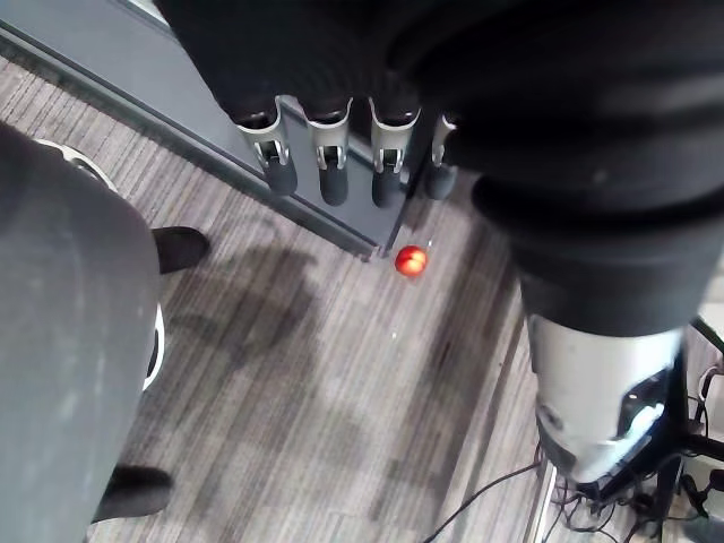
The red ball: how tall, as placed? Approximately 46 millimetres
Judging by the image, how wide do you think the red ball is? Approximately 56 millimetres
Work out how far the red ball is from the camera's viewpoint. Approximately 647 millimetres
